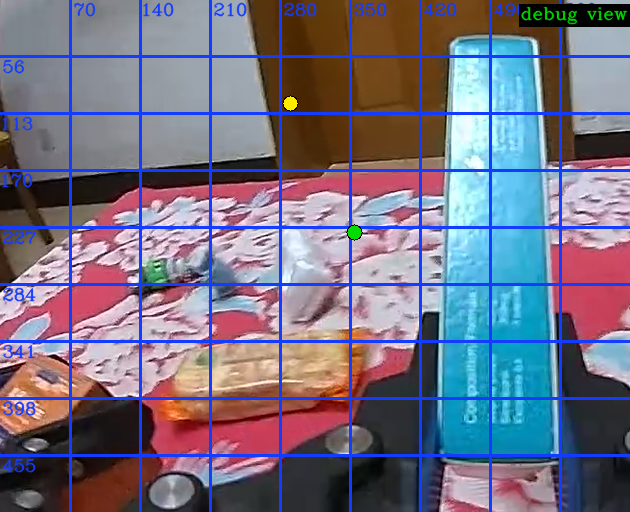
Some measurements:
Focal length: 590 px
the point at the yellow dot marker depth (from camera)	190 cm
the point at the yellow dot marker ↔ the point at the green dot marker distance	155 cm
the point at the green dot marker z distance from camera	43 cm
